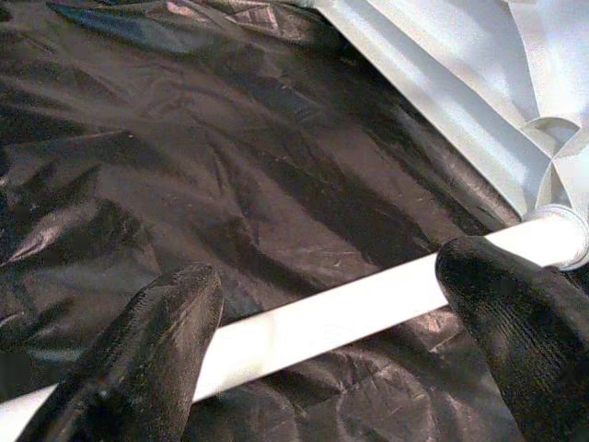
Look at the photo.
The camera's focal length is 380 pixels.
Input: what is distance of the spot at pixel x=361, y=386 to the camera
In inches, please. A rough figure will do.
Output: 8 in
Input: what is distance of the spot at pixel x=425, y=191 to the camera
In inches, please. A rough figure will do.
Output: 13 in
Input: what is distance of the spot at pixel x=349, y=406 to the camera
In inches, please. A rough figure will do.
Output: 8 in
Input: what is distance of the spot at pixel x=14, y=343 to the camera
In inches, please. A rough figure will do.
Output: 7 in
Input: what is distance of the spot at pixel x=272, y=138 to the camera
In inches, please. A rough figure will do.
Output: 12 in
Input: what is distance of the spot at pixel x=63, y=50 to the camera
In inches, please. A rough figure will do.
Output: 13 in
